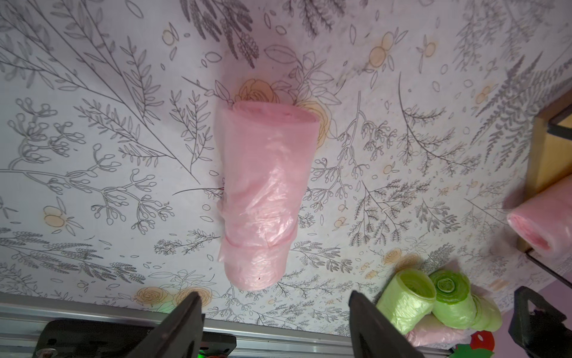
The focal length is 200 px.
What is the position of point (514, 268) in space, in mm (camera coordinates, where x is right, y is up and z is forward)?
(470, -154, 398)

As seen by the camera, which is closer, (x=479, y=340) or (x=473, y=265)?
(x=473, y=265)

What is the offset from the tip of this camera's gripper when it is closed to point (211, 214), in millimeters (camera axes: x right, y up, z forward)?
(-57, 28, 72)

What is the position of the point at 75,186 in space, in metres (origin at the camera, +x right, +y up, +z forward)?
(-0.134, 0.000, 0.131)

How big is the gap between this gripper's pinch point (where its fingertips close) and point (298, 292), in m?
0.181

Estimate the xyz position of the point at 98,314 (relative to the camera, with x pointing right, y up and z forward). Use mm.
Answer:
(-176, -117, 194)

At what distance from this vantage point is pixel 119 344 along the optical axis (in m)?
0.216

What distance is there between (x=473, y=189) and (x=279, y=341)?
1.091 feet

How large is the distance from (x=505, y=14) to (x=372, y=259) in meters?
0.237

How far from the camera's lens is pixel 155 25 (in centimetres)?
10.2

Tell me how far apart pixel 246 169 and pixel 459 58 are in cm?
17.7

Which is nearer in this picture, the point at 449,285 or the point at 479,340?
the point at 449,285

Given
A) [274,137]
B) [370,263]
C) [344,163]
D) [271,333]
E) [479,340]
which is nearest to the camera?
[274,137]

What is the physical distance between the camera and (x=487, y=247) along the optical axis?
322 millimetres

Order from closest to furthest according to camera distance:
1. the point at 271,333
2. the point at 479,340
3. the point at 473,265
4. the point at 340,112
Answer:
1. the point at 340,112
2. the point at 271,333
3. the point at 473,265
4. the point at 479,340

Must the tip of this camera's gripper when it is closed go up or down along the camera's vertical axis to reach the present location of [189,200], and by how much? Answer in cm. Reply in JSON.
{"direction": "up", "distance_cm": 4.0}

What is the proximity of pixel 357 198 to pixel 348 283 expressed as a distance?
14.0 centimetres

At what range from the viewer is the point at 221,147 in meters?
0.141

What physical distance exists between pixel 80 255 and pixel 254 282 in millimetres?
139

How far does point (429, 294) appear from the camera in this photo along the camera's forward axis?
0.893ft

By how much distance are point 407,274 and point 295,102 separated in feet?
0.944

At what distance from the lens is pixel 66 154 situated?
12.1 cm

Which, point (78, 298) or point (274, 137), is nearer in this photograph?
point (274, 137)

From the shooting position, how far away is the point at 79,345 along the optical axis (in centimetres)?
20.0

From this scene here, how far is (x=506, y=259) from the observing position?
0.366 meters

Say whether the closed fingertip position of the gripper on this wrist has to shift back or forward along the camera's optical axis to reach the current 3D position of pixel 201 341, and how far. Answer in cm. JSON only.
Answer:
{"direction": "back", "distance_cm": 1.7}

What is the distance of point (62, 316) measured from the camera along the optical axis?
18.4 centimetres
